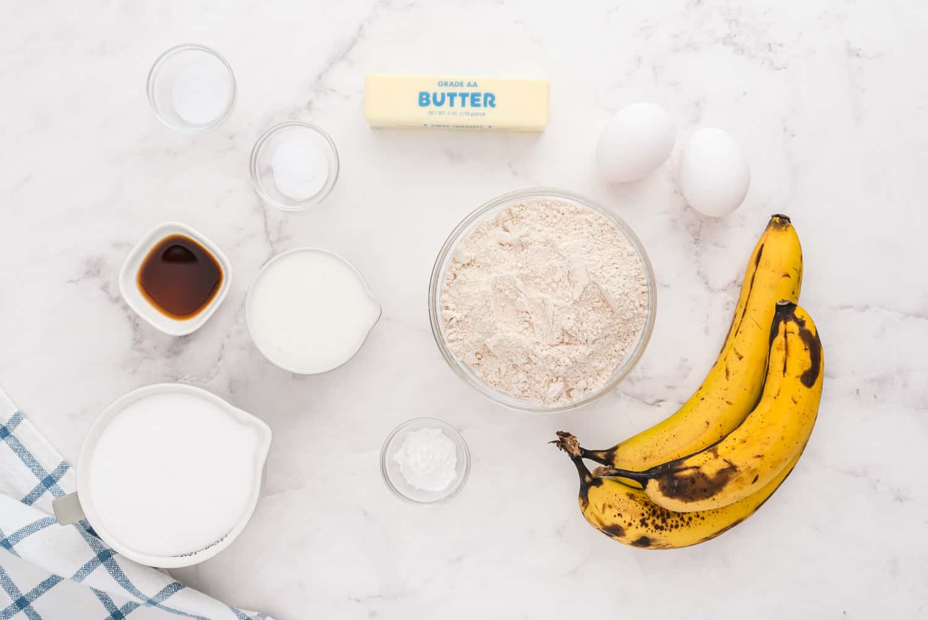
> Between the ripe banana at pixel (729, 363) and the stick of butter, who has larger size in reality?
the ripe banana
> Measure the width of the glass bowl of flour at pixel (542, 299) from the image. Measure in m.
0.143 metres
> The bunch of two bananas length (m)?
0.215 metres
> the ripe banana at pixel (729, 363) how wide
Measure in m.
0.033 metres
> how far away is the glass bowl of flour at pixel (542, 299) from the white measuring cup at pixel (89, 511)
Measure in m.
0.313 metres
> Please estimate how far the stick of butter at pixel (455, 101) lies from the bunch of two bananas at pixel (719, 421). Measure in m.
0.273 metres
